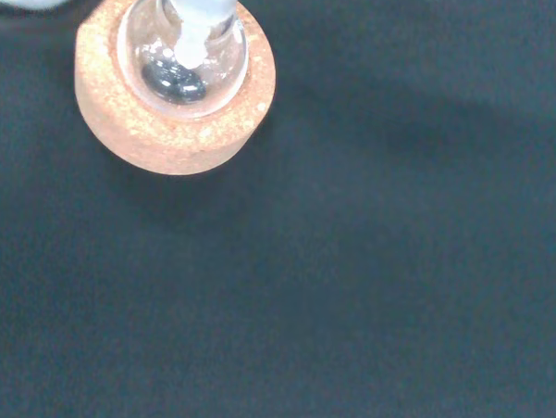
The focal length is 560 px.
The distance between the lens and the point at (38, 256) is 8.5 inches.
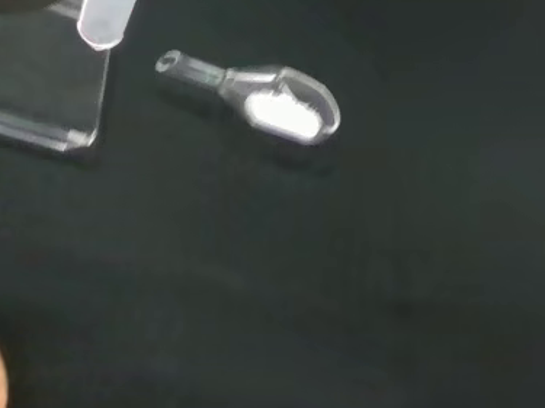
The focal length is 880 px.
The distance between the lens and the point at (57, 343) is 14.9 inches.
